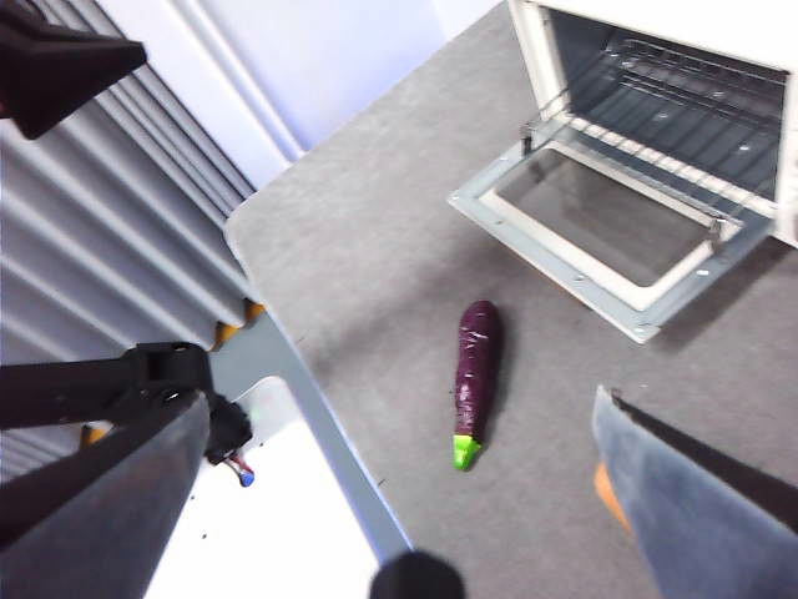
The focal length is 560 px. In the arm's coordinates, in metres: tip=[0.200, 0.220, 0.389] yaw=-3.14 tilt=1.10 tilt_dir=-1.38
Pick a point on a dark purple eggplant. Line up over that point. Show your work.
Dark purple eggplant: at (475, 370)
Spot straight below the gripper: below the image
Offset right in the image ≈ -0.050 m
Offset up in the image ≈ 0.230 m
Image right, in the arm's axes = (cos(yaw), sin(yaw)) = (cos(-3.14), sin(-3.14)) = (-1.000, -0.002)
Image up, in the arm's axes = (-sin(yaw), cos(yaw)) = (0.002, -1.000)
Move = offset right * image right + offset up * image up = -0.050 * (-1.000, -0.002) + 0.230 * (0.002, -1.000) = (0.050, -0.230) m
Target = tip + move = (0.200, 0.220) + (0.050, -0.230) = (0.250, -0.010) m
Length of the move = sqrt(0.050^2 + (-0.230)^2) = 0.235 m
Lined up before the move (within 0.02 m)? 0.235 >= 0.02, so no
